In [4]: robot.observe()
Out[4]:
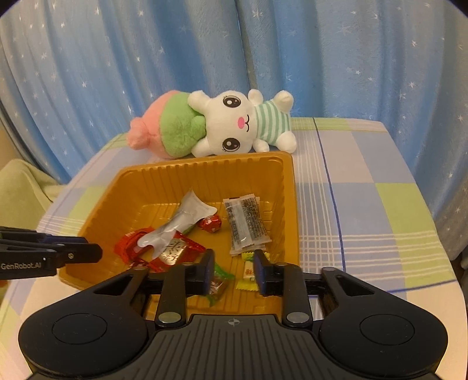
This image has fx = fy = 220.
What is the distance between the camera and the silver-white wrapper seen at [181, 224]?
11 inches
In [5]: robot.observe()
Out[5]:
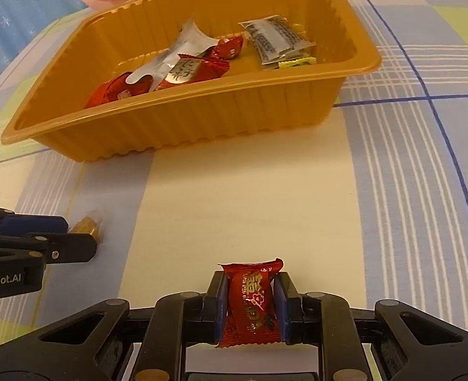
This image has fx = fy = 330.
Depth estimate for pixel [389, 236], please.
7 inches
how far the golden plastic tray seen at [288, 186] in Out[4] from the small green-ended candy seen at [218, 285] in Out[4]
5 inches
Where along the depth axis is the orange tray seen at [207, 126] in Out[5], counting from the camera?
9 inches
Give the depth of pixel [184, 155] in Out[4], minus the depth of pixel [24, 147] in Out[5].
3 inches
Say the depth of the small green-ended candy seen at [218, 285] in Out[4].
9 inches
